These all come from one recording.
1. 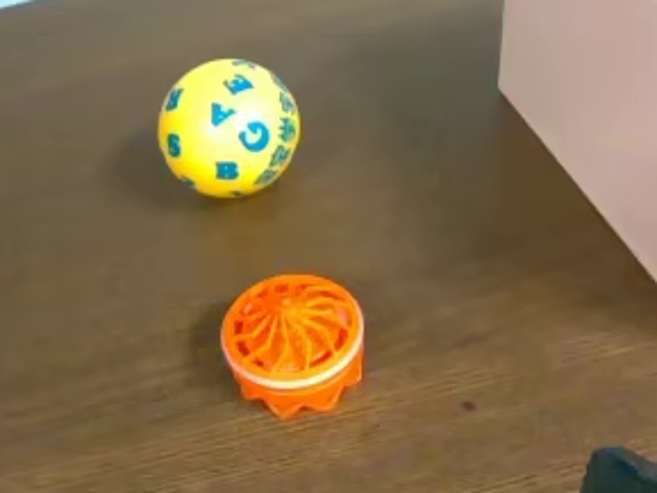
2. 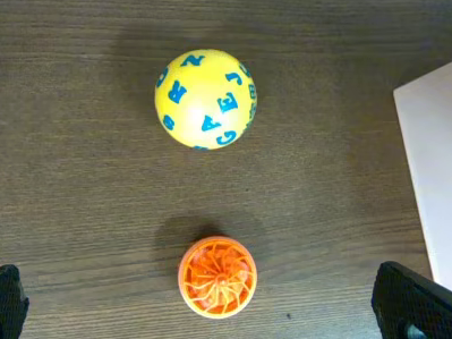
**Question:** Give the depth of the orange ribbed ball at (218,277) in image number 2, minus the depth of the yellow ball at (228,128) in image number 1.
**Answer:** -0.083 m.

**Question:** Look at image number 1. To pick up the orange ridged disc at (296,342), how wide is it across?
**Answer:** 0.050 m.

